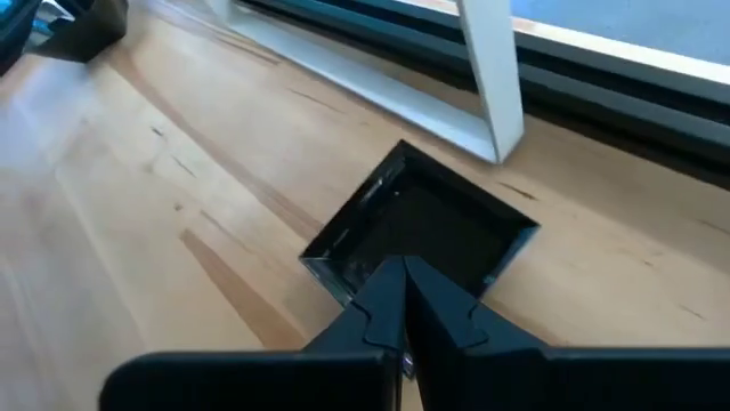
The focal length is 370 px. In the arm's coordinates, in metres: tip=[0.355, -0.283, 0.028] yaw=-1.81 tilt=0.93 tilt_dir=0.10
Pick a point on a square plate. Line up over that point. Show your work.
Square plate: pixel (424, 233)
Where the gripper would land: (439, 295)
Gap right in the image ~ -0.002 m
Gap up in the image ~ 0.024 m
Image right, in the arm's axes = (cos(yaw), sin(yaw)) = (cos(-1.81), sin(-1.81)) = (-0.237, -0.972)
Image up, in the arm's axes = (-sin(yaw), cos(yaw)) = (0.972, -0.237)
Move = gap right * image right + gap up * image up = -0.002 * (-0.237, -0.972) + 0.024 * (0.972, -0.237) = (0.024, -0.004) m
Target = tip + move = (0.355, -0.283) + (0.024, -0.004) = (0.379, -0.287) m
Distance to move = sqrt(0.024**2 + (-0.004)**2) = 0.024 m
Already lined up (within 0.02 m)? 0.024 >= 0.02, so no
